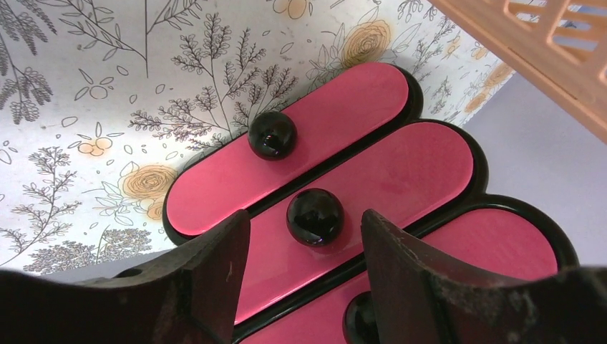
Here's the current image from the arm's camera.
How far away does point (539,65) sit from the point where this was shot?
About 11.4 cm.
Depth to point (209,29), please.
About 15.7 cm.
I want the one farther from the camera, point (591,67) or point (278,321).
Point (278,321).
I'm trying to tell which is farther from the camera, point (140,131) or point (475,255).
Point (140,131).
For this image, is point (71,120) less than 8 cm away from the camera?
No.
